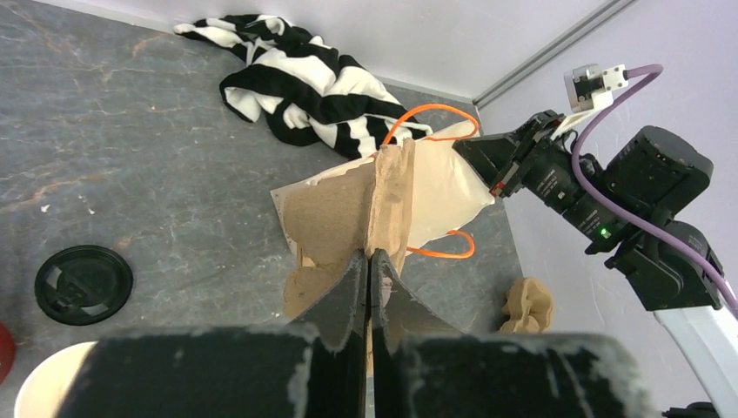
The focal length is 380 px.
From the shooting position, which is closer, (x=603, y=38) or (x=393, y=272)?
(x=393, y=272)

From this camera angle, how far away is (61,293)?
0.43 m

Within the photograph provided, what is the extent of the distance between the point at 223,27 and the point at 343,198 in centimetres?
64.4

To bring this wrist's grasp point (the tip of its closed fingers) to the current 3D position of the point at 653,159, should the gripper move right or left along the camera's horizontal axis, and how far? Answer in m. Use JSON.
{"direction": "right", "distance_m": 0.242}

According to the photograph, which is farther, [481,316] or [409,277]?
[481,316]

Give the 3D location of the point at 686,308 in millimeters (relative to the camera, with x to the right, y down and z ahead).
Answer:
(296, 94, 354)

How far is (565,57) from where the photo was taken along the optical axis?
0.89 m

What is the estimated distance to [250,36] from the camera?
0.66m

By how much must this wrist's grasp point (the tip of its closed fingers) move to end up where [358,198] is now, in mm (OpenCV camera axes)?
(-5, -23, 1)

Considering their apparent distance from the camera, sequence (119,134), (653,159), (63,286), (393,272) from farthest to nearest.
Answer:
1. (119,134)
2. (63,286)
3. (653,159)
4. (393,272)

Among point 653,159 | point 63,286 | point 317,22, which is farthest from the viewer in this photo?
point 317,22

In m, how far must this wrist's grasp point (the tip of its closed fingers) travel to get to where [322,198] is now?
0.03

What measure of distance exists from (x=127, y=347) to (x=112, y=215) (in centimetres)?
58.5

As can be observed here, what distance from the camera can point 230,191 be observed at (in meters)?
0.61

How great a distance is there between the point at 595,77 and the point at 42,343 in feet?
2.16

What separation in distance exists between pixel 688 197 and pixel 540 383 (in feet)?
1.30

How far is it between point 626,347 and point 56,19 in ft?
3.84

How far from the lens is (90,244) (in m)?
0.49

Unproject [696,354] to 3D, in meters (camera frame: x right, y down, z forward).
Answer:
(0.318, 0.143, 0.368)

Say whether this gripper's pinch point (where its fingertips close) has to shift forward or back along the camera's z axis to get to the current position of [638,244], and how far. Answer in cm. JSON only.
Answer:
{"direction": "forward", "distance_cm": 20.3}

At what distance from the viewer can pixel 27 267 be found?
0.45 metres

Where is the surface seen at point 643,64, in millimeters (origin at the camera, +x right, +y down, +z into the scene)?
(546, -298, 758)

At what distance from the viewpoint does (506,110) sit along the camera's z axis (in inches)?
40.46

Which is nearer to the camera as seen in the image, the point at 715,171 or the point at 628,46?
the point at 715,171

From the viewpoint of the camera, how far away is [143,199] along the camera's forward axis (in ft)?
1.76

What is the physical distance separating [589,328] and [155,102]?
970mm

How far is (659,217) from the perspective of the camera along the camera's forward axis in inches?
13.55
